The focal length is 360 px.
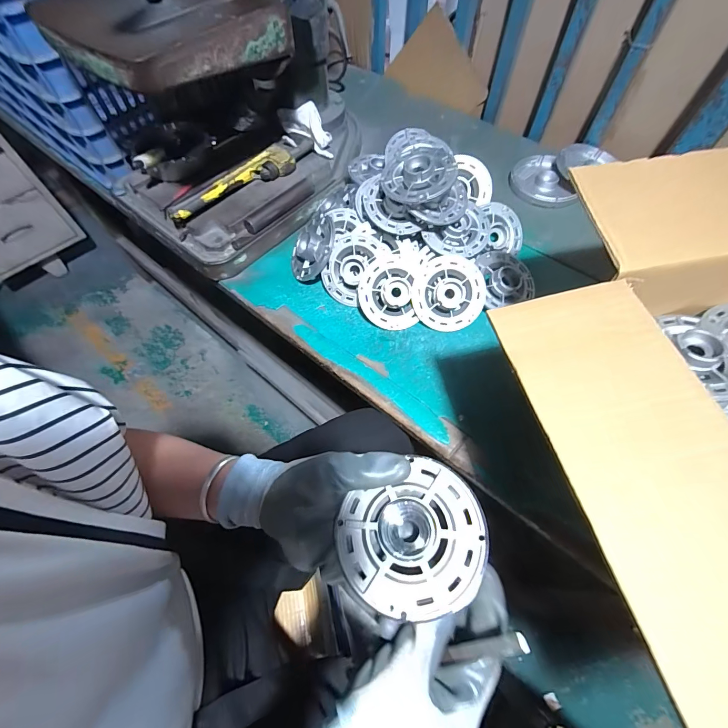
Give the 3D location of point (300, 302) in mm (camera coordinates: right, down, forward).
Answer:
(-106, -101, 593)

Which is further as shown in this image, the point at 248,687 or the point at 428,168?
the point at 428,168

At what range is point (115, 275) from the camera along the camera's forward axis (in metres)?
1.582

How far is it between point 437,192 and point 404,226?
0.070 metres

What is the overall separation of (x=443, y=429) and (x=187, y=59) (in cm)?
54.6

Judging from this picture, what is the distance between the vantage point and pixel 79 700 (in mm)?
195

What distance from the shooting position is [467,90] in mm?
858

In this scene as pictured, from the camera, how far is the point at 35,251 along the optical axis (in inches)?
54.73

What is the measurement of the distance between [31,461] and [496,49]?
106.7cm

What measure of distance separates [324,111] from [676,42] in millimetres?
640

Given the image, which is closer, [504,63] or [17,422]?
[17,422]

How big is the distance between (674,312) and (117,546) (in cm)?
57.6

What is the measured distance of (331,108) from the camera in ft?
2.389

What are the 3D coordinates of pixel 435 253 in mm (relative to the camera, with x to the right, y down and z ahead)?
(112, -174, 565)

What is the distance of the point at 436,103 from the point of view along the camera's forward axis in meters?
0.873

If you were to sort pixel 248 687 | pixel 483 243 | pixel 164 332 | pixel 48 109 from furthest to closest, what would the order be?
pixel 164 332
pixel 48 109
pixel 483 243
pixel 248 687

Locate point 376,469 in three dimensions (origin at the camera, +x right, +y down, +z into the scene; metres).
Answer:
(0.010, 0.082, 0.277)

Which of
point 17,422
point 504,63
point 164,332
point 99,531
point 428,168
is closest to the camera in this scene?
point 17,422

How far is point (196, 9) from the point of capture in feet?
1.516

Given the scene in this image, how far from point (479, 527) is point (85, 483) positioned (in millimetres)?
269

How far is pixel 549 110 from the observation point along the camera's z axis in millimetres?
773

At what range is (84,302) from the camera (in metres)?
1.521

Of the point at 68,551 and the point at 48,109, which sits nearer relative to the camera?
the point at 68,551
